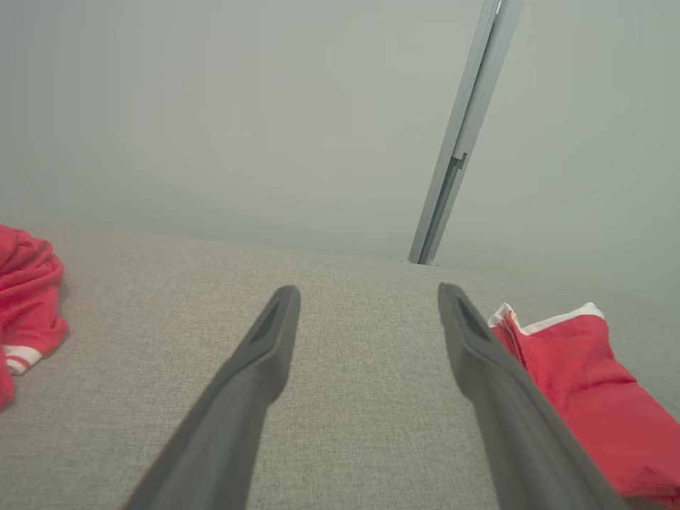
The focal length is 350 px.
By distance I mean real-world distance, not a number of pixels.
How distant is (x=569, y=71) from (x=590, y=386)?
676 mm

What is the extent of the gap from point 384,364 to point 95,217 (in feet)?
2.118

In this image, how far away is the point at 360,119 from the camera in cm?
65.5

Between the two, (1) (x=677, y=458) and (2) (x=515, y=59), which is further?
(2) (x=515, y=59)

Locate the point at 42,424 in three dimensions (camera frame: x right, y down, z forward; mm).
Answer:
(-164, 94, 204)

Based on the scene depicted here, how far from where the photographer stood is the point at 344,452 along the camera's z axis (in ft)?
0.698

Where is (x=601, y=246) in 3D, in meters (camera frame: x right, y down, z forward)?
(0.672, -0.020, 0.845)

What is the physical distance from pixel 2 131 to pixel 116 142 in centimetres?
17.4

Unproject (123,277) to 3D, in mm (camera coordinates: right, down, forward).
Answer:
(-199, 21, 343)

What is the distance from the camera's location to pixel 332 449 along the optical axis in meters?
0.214

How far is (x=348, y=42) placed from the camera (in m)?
0.593

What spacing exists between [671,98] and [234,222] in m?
0.972

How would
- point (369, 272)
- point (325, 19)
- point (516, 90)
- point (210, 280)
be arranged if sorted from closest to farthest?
point (210, 280) < point (369, 272) < point (325, 19) < point (516, 90)

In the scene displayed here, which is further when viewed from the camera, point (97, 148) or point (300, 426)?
point (97, 148)

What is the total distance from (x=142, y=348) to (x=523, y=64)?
2.495 ft

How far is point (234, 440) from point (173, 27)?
66.9 cm

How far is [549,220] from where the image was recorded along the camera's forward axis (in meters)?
0.803

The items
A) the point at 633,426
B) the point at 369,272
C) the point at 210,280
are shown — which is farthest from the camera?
the point at 369,272

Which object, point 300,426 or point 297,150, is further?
point 297,150

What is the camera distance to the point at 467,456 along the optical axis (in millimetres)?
222

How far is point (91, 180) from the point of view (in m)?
0.649

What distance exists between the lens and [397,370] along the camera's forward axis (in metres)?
0.278

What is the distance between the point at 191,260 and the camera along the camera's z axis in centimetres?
39.4
